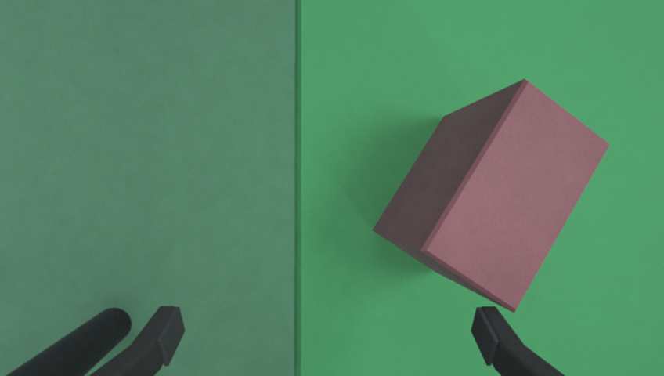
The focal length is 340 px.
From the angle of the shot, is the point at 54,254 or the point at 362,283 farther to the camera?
the point at 54,254

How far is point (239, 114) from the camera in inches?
36.72

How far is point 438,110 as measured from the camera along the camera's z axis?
17.5 cm

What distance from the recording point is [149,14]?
2.957 ft

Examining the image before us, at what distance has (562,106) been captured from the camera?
0.610ft

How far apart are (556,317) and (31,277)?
111.1cm

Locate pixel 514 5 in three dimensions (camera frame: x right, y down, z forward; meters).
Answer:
(0.097, -0.098, 0.182)

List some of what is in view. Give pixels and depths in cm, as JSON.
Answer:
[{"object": "block", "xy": [493, 191], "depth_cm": 11.3}]

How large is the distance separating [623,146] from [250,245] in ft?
2.81

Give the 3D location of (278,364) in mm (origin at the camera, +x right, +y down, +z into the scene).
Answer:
(-148, 487, 940)

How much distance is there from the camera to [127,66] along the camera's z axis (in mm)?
892

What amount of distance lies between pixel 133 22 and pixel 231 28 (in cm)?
24.9

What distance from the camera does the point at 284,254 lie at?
3.105 ft

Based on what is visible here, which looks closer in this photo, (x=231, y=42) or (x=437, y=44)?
(x=437, y=44)

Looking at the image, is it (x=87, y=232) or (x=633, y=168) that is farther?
(x=87, y=232)

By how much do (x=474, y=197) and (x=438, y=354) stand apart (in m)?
0.10

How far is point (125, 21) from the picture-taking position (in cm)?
89.3

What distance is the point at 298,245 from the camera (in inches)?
6.49
